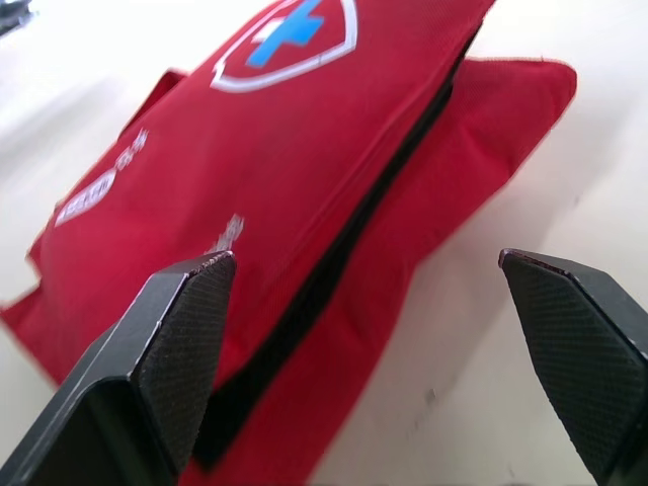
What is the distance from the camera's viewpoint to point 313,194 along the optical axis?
104 mm

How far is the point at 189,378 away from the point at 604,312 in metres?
0.07

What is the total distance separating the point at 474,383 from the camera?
0.11m

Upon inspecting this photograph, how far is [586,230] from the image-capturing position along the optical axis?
131 millimetres

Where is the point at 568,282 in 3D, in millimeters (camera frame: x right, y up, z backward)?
(46, -7, -74)

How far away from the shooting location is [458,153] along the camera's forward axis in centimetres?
12.3

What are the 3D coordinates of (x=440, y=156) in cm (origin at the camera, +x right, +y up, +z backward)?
(3.5, 2.7, -12.3)

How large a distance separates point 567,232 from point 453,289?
1.69 inches

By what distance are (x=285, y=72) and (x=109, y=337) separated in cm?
10.4

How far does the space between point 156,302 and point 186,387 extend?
1.6 centimetres

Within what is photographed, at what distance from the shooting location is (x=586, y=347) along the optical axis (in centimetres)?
6.9

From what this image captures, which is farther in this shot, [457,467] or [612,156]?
[612,156]

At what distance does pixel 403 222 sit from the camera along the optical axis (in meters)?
0.12

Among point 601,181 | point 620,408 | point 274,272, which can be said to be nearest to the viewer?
point 620,408

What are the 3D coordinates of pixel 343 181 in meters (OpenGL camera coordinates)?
(0.004, 0.016, -0.103)

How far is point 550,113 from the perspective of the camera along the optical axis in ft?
0.41

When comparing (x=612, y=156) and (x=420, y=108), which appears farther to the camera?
(x=612, y=156)

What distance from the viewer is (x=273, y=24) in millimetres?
153

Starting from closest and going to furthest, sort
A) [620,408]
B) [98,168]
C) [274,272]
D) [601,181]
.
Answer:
[620,408]
[274,272]
[601,181]
[98,168]

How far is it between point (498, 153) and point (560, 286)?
0.06 meters

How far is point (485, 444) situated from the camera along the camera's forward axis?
10.4 centimetres

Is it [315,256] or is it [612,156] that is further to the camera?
[612,156]

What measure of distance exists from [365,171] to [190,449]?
74 millimetres
